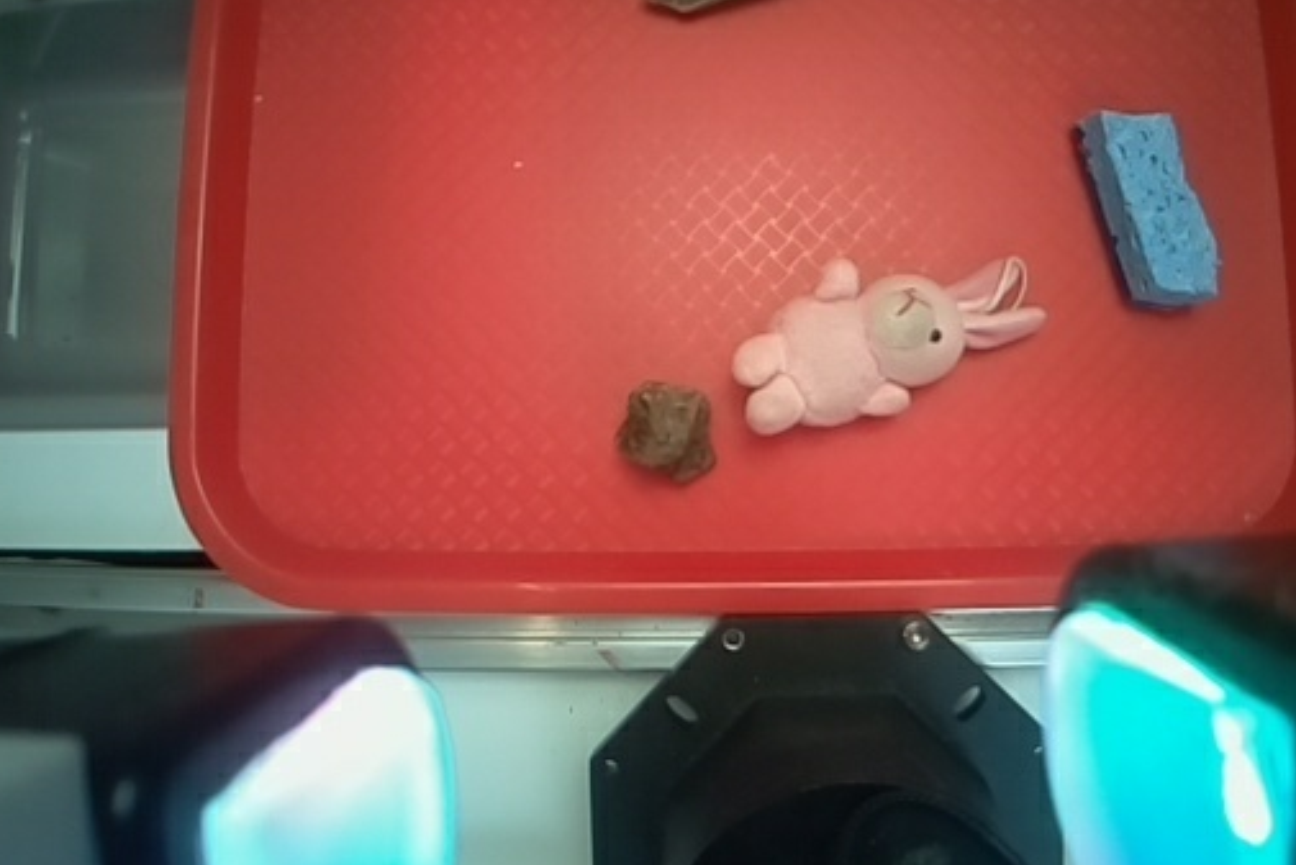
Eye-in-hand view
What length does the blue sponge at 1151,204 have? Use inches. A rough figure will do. 3 inches
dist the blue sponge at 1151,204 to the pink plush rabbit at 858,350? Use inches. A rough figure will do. 4 inches
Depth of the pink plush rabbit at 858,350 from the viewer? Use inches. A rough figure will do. 11 inches
